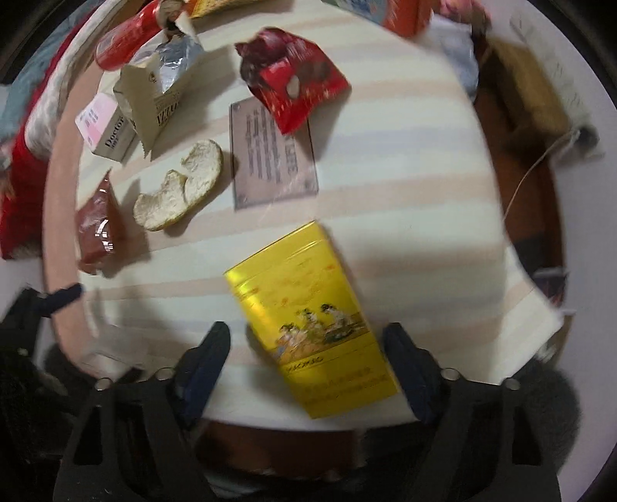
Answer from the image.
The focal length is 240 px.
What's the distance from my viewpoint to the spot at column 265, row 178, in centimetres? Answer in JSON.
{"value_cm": 12.0}

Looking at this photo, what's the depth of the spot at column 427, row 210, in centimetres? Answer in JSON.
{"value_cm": 10.7}

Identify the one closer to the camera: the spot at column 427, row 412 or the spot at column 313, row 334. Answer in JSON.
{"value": "spot at column 427, row 412"}

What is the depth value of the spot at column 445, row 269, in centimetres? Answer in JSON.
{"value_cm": 10.8}

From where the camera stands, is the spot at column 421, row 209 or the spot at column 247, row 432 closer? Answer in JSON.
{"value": "spot at column 421, row 209"}

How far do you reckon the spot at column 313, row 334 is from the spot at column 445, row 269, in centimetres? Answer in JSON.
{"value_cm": 7.6}

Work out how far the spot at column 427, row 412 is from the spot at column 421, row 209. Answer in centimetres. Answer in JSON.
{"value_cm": 9.2}

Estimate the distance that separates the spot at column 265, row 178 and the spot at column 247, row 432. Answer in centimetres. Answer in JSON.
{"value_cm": 17.1}

